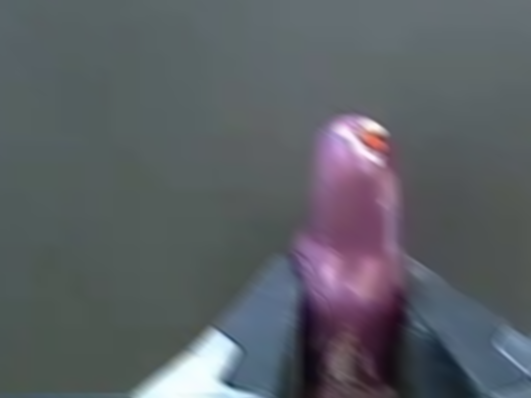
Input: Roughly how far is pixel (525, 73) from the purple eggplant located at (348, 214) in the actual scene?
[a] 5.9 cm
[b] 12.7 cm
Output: b
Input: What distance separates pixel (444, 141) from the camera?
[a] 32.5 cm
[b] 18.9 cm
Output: b
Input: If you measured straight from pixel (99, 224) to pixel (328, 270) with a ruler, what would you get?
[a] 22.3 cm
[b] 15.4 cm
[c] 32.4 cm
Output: b
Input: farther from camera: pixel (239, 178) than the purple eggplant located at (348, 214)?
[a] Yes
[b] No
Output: a
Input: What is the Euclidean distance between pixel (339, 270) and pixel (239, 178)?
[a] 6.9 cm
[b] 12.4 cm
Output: b
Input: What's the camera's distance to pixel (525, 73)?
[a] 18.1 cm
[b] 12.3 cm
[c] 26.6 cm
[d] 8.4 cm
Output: a
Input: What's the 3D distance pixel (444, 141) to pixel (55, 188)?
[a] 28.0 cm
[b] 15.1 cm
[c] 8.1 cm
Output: b
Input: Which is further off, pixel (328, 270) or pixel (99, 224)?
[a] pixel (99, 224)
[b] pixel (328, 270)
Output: a
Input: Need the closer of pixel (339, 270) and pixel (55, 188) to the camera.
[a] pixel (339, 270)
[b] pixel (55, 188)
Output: a
